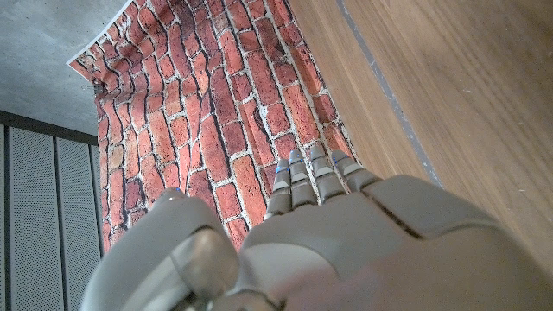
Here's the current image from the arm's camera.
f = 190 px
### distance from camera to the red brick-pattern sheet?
633 mm

